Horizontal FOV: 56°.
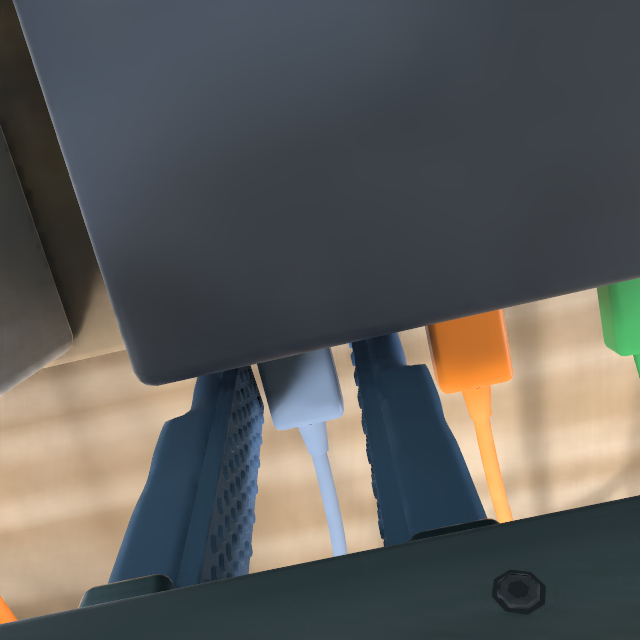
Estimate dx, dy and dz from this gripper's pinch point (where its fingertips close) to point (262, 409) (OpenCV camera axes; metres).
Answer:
(-0.011, 0.012, 0.001)

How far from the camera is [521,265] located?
0.329 feet

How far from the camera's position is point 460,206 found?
0.322 feet

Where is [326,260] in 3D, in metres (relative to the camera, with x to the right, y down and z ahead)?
(0.001, -0.010, 0.101)

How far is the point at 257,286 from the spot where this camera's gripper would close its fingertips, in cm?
5.3

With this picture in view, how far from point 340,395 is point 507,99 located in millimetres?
79

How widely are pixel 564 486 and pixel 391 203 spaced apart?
147mm

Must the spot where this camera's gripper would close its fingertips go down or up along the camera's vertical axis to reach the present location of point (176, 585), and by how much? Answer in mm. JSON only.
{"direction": "down", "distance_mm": 26}

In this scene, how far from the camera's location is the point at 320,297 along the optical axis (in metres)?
0.102

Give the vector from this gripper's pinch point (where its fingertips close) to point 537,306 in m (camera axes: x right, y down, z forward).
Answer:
(0.072, -0.015, 0.036)

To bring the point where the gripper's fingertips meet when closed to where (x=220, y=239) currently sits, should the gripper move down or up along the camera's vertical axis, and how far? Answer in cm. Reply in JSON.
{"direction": "up", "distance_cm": 2.4}

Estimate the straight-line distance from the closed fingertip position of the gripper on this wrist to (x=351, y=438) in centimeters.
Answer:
5.7

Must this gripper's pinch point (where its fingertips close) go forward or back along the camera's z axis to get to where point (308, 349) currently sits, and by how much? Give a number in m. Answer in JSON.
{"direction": "back", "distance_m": 0.046}

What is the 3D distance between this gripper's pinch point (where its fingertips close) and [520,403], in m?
0.084

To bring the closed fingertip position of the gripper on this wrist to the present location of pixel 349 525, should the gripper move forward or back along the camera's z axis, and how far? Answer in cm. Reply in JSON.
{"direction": "forward", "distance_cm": 5.5}

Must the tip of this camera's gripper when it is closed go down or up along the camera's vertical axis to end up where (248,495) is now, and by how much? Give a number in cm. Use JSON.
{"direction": "down", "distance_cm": 2.4}

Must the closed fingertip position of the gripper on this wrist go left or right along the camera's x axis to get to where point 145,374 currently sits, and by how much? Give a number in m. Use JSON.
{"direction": "left", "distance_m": 0.027}

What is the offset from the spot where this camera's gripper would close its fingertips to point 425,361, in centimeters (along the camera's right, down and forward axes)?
(3.8, 0.2, 4.1)

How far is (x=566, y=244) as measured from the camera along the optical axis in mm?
99

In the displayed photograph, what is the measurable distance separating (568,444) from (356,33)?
15.7 cm
